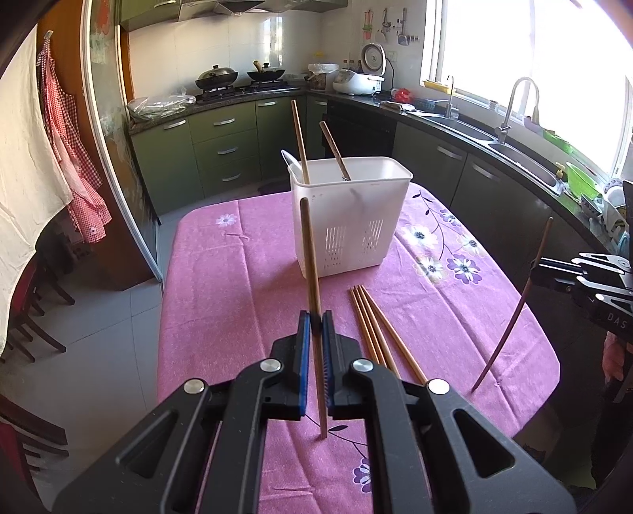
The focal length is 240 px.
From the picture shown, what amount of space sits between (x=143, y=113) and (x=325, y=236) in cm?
162.5

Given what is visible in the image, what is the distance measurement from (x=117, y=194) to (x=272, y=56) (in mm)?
1770

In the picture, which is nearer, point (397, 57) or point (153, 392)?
point (153, 392)

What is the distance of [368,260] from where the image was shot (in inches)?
14.24

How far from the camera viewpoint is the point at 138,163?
1216 millimetres

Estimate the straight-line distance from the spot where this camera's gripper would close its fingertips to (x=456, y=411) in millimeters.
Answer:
89

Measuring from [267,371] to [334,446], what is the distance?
20.4 centimetres

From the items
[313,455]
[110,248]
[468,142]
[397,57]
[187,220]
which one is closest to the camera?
[313,455]

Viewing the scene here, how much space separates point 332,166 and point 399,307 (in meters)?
0.21

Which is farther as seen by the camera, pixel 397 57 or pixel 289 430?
pixel 397 57

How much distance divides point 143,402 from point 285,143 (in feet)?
6.28

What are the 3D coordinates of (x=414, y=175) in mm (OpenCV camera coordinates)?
(481, -401, 1053)

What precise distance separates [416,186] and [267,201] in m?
0.38

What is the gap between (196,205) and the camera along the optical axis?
170.2 cm

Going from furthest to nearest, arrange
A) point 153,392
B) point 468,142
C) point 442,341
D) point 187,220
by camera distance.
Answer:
point 153,392
point 468,142
point 187,220
point 442,341

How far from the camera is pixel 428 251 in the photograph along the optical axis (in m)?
0.41

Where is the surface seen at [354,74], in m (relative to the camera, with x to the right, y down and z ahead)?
(0.251, -1.154, 1.191)

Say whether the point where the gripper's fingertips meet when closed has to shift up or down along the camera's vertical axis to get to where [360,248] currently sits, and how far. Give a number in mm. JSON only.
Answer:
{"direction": "up", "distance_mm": 50}

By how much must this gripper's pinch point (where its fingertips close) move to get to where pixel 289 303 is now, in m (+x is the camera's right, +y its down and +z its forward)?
(-0.033, 0.026, 0.198)

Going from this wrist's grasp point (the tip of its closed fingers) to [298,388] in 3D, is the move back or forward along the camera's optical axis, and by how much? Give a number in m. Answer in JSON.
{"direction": "back", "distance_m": 0.058}

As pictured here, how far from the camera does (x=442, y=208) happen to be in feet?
1.68

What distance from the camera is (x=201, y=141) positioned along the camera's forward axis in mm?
1385

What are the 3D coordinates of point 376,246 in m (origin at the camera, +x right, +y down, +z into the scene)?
(0.088, -0.018, 0.341)

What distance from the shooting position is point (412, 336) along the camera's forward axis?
29.2 cm

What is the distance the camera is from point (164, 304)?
12.39 inches

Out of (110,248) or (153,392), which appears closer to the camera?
(153,392)

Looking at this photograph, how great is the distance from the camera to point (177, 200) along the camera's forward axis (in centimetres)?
157.1
